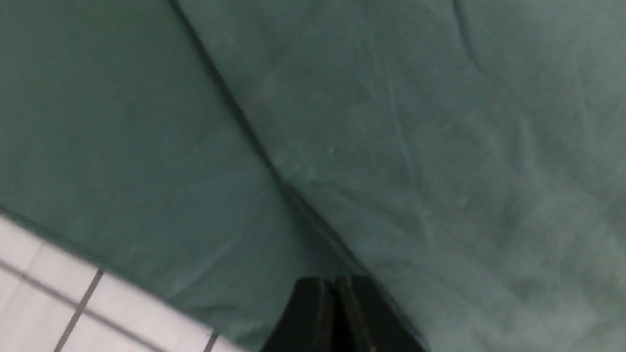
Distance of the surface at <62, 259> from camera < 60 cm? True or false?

true

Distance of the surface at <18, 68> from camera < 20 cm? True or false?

false

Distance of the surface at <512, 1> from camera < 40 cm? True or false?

true

